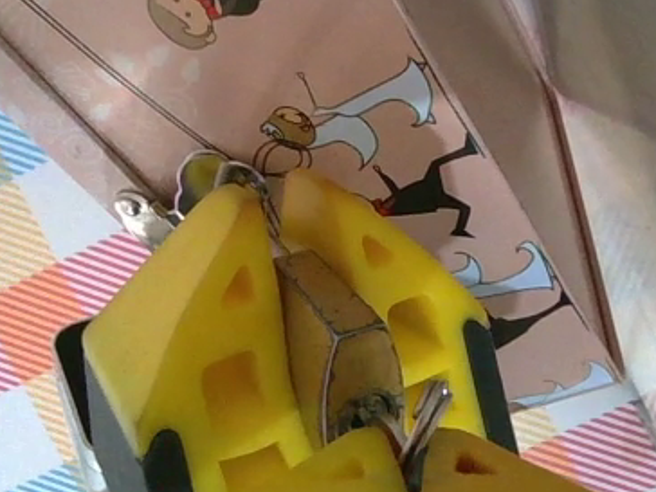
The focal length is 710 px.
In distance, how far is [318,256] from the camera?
0.369 ft

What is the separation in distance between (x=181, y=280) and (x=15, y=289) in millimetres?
655

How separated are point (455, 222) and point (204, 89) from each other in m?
0.06

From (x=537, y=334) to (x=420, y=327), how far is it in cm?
6.9

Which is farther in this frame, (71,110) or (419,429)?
(71,110)

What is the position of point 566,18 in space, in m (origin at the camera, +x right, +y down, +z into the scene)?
(0.088, -0.084, 0.249)

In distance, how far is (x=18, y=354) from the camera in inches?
27.95

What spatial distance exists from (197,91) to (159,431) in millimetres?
74

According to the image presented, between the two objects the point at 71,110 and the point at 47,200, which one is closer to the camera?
the point at 71,110

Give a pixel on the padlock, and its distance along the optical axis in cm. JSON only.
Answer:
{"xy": [323, 319], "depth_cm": 9.8}

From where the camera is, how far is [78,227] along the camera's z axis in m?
0.68

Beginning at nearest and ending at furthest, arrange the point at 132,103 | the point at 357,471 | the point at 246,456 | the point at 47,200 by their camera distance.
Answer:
the point at 357,471 → the point at 246,456 → the point at 132,103 → the point at 47,200

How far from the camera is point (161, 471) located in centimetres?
9.9

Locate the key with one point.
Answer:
[420,411]

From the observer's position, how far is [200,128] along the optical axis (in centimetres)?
15.2

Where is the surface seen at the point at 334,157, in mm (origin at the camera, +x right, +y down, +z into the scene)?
(2, -19, 152)

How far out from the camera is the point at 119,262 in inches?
26.89

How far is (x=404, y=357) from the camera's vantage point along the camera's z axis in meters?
0.12

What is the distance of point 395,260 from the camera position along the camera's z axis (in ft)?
0.38
